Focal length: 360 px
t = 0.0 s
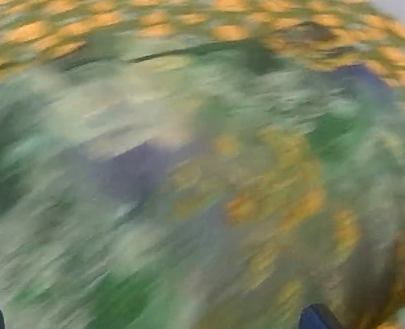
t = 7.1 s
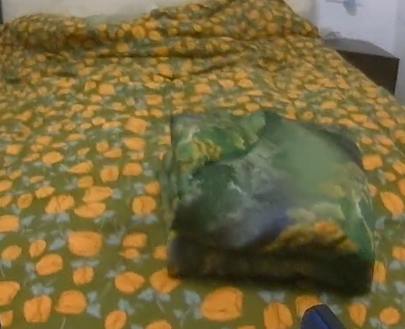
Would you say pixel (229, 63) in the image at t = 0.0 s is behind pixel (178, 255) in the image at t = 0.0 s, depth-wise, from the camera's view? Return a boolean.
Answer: true
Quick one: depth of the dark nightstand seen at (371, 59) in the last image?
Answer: about 163.4 centimeters
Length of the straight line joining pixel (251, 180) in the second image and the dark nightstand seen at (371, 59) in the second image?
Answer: about 159.6 centimeters
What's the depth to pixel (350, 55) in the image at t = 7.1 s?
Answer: about 162.6 centimeters
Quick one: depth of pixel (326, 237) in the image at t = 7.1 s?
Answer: about 34.9 centimeters
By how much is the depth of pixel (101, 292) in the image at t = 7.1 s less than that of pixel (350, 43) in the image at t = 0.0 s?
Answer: 6.6 centimeters
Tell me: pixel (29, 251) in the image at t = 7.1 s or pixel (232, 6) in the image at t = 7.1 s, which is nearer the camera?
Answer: pixel (29, 251) in the image at t = 7.1 s
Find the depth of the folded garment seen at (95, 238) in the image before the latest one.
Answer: about 16.3 centimeters
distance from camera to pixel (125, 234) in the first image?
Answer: about 16.7 centimeters
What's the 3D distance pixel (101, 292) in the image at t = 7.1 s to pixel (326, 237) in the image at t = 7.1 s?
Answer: about 25.9 centimeters
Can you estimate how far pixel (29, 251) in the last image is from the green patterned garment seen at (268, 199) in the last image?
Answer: about 31.8 centimeters
